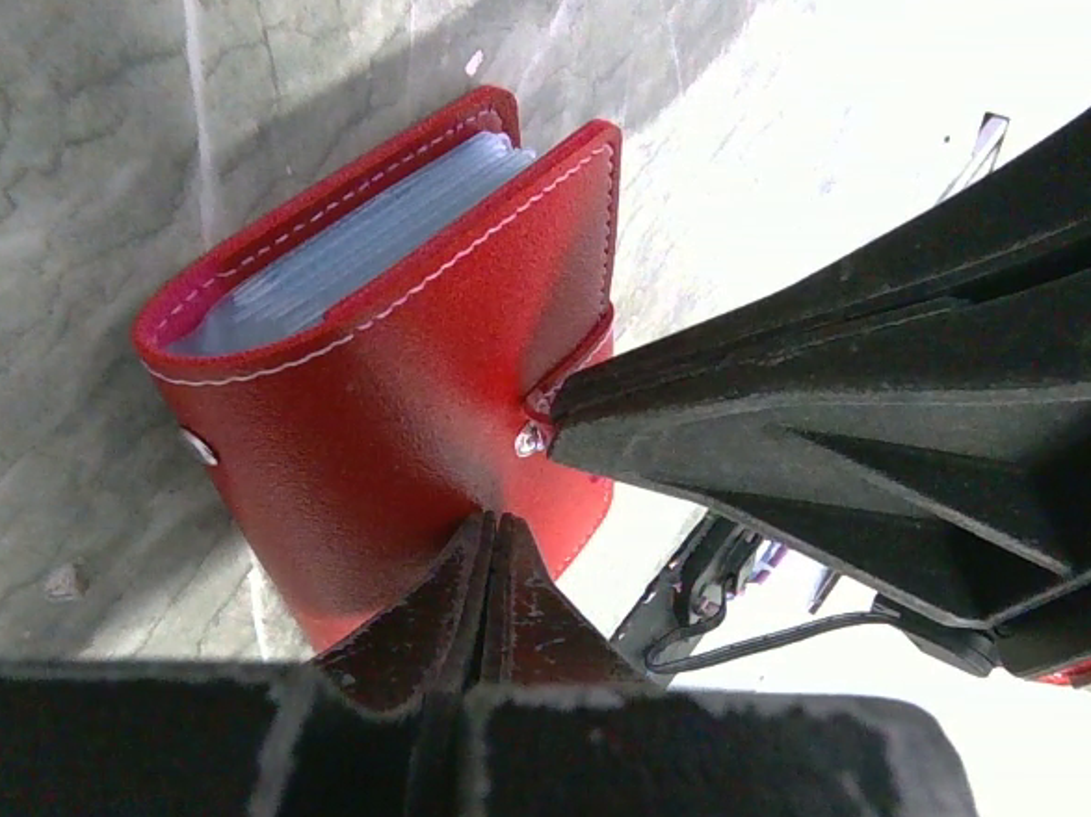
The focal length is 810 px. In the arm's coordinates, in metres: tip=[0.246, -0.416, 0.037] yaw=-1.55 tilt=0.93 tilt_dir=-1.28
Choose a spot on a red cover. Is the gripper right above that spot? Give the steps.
Red cover: pixel (355, 420)
Going straight down, the gripper lands at: (398, 472)
Gap right in the image: about -0.026 m
Gap up in the image: about 0.041 m
Image right, in the arm's axes = (cos(yaw), sin(yaw)) = (cos(-1.55), sin(-1.55)) = (0.021, -1.000)
Image up, in the arm's axes = (-sin(yaw), cos(yaw)) = (1.000, 0.021)
Move = gap right * image right + gap up * image up = -0.026 * (0.021, -1.000) + 0.041 * (1.000, 0.021) = (0.040, 0.027) m
Target = tip + move = (0.246, -0.416) + (0.040, 0.027) = (0.286, -0.389) m
Distance to move = sqrt(0.040^2 + 0.027^2) = 0.048 m
Lined up (within 0.02 m)? 0.048 >= 0.02, so no
